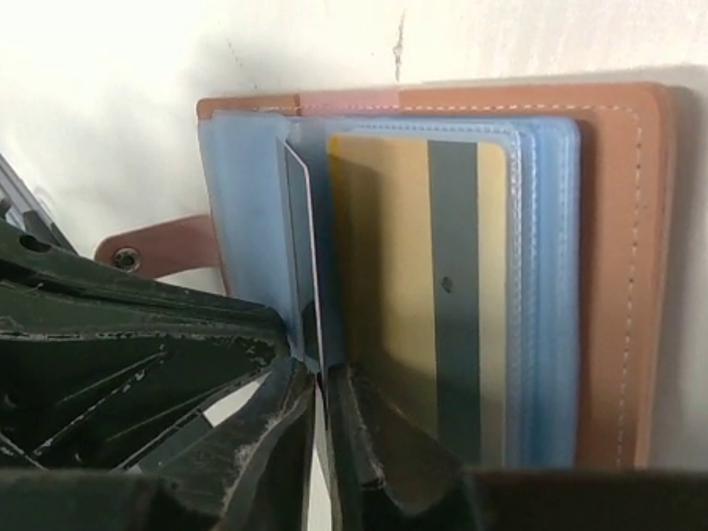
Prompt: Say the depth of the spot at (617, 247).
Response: 99 millimeters, roughly.

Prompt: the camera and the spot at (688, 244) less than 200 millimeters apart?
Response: Yes

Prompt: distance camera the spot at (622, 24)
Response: About 98 millimeters from the camera.

